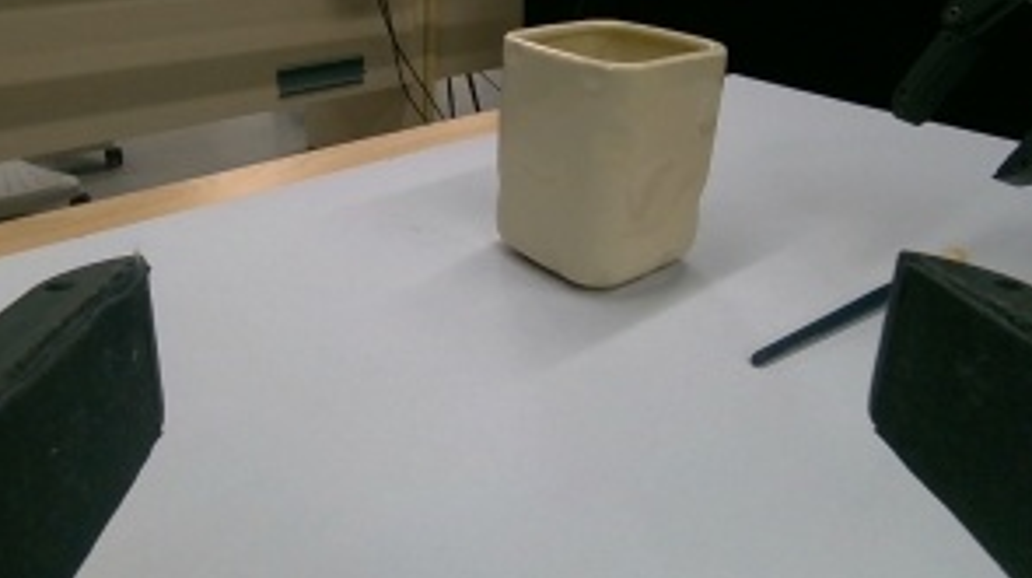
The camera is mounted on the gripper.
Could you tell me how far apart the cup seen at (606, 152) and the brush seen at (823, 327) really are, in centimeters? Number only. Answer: 12.2
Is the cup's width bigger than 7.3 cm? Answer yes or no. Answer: Yes.
